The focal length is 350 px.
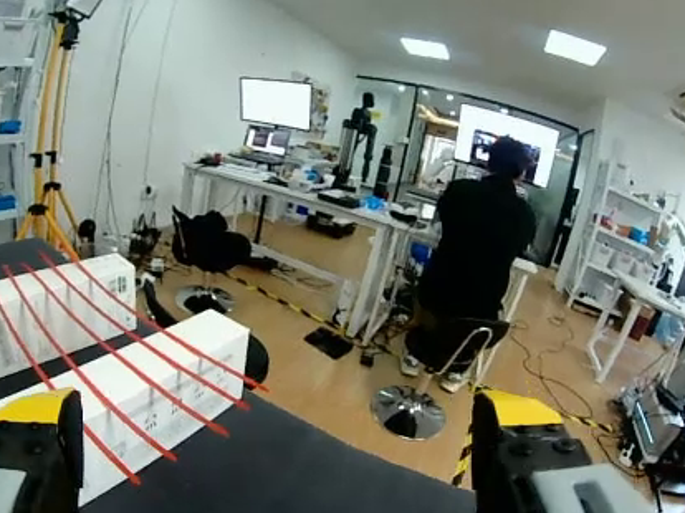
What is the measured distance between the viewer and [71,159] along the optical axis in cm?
189.2

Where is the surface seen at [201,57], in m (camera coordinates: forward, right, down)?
(2.683, -1.251, -1.883)

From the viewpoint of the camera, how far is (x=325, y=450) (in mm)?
358

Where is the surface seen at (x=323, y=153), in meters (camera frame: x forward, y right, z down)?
(5.182, -0.263, -1.579)

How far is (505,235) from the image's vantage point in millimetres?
1262

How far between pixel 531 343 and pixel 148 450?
2.840 metres

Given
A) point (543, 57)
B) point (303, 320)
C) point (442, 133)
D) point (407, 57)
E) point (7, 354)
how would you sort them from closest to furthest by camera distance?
point (7, 354)
point (303, 320)
point (543, 57)
point (407, 57)
point (442, 133)

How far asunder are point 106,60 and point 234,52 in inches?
59.26

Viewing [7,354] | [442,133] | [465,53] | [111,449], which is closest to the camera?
[111,449]

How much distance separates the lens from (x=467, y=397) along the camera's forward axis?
5.639ft

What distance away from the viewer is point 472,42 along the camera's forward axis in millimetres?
3368

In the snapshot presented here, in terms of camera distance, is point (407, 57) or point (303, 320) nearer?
point (303, 320)

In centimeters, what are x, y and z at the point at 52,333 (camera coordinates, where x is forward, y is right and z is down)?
(32.8, -36.9, 10.6)

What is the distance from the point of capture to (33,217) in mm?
1335

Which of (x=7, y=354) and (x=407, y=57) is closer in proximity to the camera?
(x=7, y=354)

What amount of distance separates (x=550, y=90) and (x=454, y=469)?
4.896 meters

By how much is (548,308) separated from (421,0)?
336.8cm

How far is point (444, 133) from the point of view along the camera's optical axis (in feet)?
18.113

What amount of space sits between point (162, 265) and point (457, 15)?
3535 mm

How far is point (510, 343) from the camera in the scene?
2407 mm

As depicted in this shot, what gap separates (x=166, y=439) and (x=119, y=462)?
0.435 feet

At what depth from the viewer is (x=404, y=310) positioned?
2.510 m

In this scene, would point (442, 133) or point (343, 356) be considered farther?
point (442, 133)
